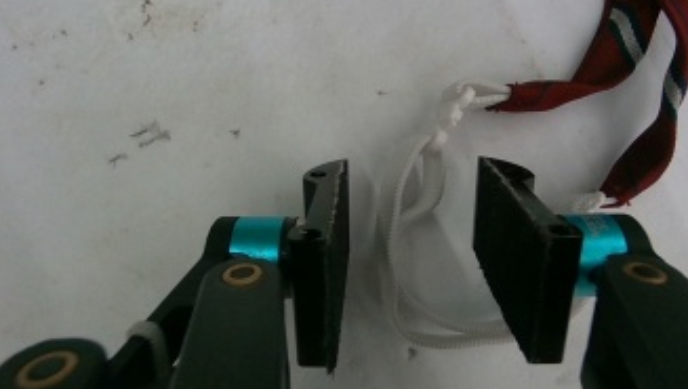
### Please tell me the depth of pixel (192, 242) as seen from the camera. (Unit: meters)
0.113 meters

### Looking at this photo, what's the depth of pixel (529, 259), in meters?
0.069 meters

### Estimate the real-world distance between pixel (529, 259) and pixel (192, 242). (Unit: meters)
0.078 meters

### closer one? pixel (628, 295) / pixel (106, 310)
pixel (628, 295)

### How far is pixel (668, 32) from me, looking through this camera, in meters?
0.122 meters

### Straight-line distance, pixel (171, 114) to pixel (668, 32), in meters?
0.137 meters

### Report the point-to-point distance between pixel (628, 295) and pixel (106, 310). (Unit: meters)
0.108 meters

